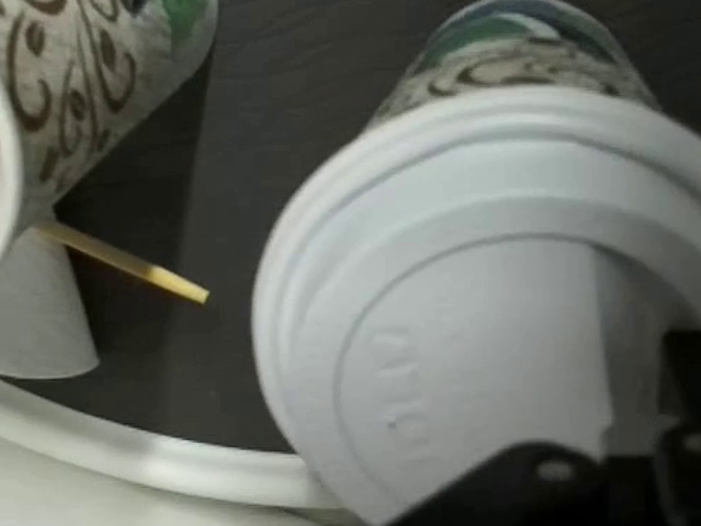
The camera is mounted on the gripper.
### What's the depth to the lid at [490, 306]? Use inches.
Depth: 6.1 inches.

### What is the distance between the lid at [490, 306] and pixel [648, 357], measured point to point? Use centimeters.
Roughly 2.6 centimeters.

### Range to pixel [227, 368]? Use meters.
0.347 meters or so.

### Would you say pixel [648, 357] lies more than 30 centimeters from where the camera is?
no

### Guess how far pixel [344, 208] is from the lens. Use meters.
That's 0.154 meters.

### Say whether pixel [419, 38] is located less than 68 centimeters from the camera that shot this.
yes

